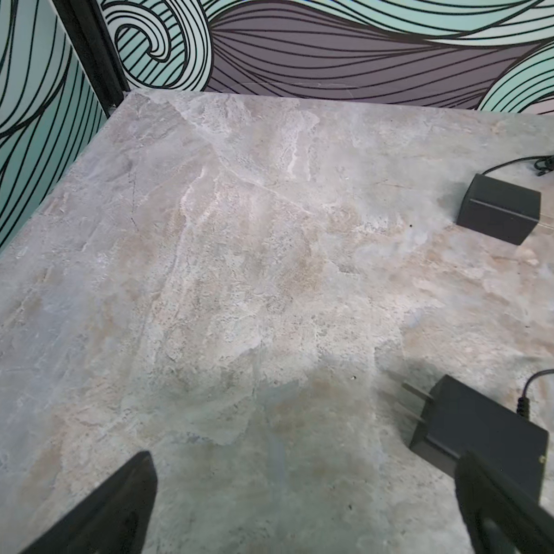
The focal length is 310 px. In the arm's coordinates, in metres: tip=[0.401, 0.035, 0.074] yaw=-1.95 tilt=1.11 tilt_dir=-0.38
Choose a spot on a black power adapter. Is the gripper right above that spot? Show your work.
Black power adapter: pixel (464, 424)
Going straight down, the gripper lands at: (302, 491)
Gap right in the image ≈ 0.074 m
Gap up in the image ≈ 0.022 m
Image right, in the arm's axes = (cos(yaw), sin(yaw)) = (cos(-1.95), sin(-1.95)) = (-0.370, -0.929)
Image up, in the arm's axes = (-sin(yaw), cos(yaw)) = (0.929, -0.370)
Move = gap right × image right + gap up × image up = 0.074 × (-0.370, -0.929) + 0.022 × (0.929, -0.370) = (-0.007, -0.077) m
Target = tip + move = (0.401, 0.035) + (-0.007, -0.077) = (0.394, -0.042) m
Length of the move = √((-0.007)² + (-0.077)²) = 0.077 m
Lined up (within 0.02 m)? 0.077 ≥ 0.02, so no
